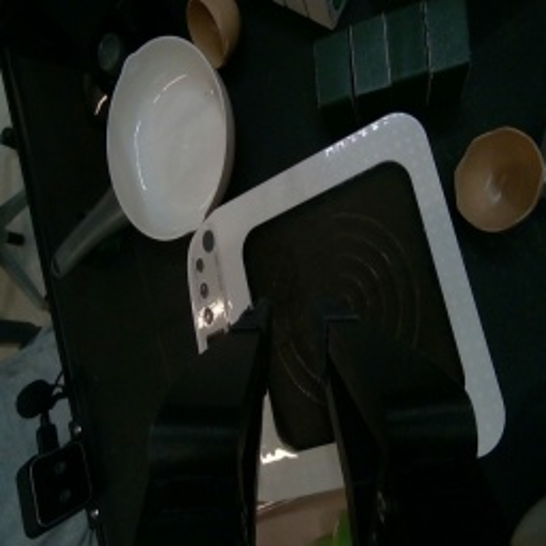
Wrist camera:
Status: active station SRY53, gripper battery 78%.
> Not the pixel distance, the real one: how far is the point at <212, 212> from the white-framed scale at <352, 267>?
approx. 112 mm
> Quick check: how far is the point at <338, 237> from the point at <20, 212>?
approx. 1546 mm
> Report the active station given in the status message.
SRY53
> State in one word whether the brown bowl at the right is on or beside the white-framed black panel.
Beside
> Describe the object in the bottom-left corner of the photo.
It is a small black boxy device with rounded corners.
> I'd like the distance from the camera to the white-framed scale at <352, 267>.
approx. 213 mm
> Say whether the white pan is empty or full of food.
Empty
